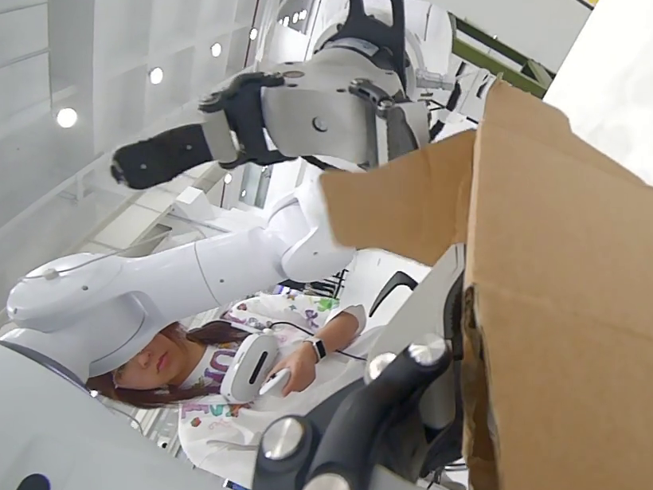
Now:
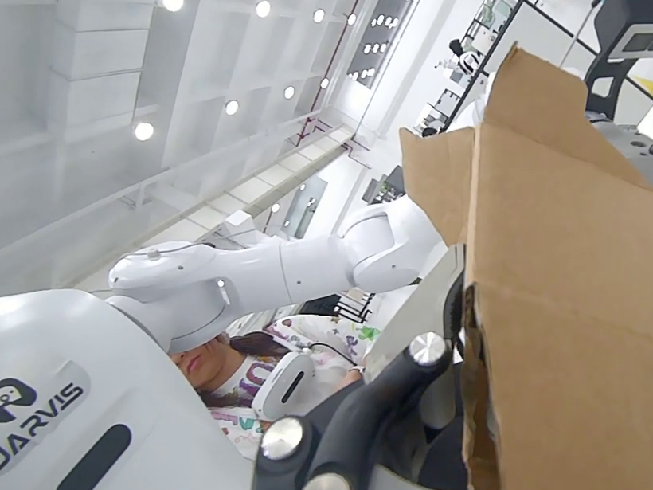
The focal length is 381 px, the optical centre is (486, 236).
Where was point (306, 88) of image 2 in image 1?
[234, 42]
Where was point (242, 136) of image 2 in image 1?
[174, 106]
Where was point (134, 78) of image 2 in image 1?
[43, 60]
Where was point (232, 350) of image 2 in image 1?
[191, 342]
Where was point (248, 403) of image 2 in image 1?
[217, 390]
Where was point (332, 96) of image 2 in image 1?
[265, 47]
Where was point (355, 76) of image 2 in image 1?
[286, 22]
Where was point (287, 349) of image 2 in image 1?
[246, 332]
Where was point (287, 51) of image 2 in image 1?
[204, 3]
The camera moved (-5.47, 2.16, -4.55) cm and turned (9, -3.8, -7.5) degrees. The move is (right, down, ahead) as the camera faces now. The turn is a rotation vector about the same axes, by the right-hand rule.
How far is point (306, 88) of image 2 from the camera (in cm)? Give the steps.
In image 1: (234, 42)
Lens distortion: too large to triangulate
Depth ≈ 655.2 cm
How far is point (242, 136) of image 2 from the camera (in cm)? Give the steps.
In image 1: (174, 106)
Lens distortion: too large to triangulate
Depth ≈ 577.3 cm
